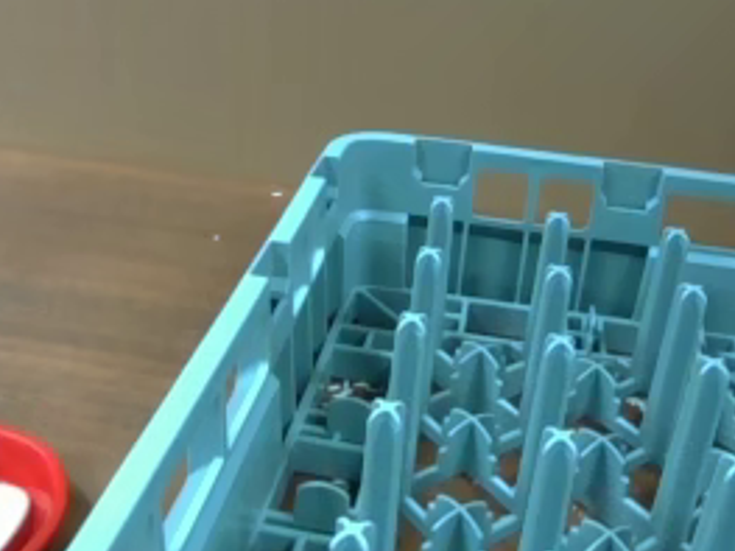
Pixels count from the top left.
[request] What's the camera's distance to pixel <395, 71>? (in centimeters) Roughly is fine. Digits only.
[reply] 60
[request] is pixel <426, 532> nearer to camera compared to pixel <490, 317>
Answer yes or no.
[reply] yes
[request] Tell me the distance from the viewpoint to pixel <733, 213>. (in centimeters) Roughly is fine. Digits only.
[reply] 49
